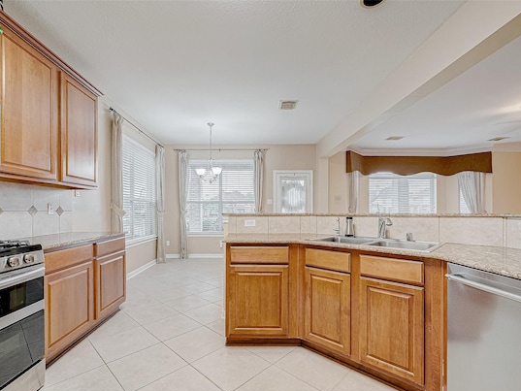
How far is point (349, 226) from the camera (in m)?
2.528
